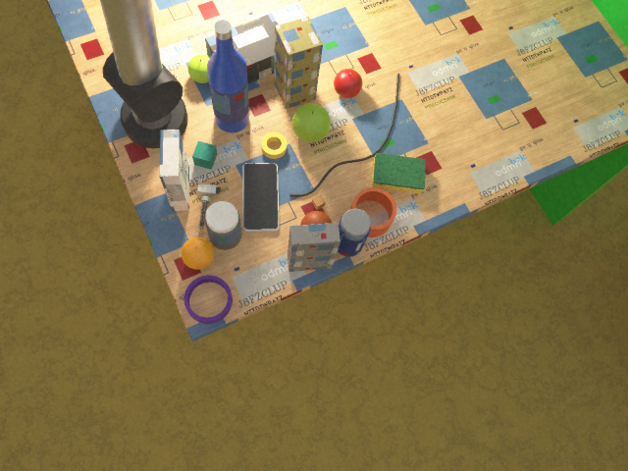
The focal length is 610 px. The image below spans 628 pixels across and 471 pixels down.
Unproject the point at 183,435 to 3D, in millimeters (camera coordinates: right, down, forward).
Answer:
(-375, 576, 1752)

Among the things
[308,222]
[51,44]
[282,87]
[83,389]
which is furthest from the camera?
[51,44]

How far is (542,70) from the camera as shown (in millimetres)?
1444

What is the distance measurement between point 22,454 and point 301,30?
1.388m

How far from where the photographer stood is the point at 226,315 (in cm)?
118.3

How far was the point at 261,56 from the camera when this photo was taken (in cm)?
132.0

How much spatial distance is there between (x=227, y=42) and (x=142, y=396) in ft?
3.711

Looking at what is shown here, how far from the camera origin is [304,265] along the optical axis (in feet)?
3.918

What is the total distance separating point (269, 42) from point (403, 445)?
1193mm

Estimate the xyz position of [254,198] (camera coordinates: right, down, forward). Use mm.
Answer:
(-124, -77, 1267)

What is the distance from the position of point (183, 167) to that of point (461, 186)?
1.947ft

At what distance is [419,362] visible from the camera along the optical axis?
1874 millimetres

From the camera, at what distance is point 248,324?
6.156ft

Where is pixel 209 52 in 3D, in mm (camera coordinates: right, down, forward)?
(-232, -406, 1347)

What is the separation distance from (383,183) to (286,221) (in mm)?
220

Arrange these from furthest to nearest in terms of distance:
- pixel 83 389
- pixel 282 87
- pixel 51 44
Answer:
pixel 51 44 > pixel 83 389 > pixel 282 87

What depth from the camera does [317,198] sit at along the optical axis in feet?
4.148

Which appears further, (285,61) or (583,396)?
(583,396)

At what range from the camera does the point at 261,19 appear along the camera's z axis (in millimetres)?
1354

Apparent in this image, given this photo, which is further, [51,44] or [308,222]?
[51,44]

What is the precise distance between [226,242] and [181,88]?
314 mm

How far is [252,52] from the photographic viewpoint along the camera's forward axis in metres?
1.322
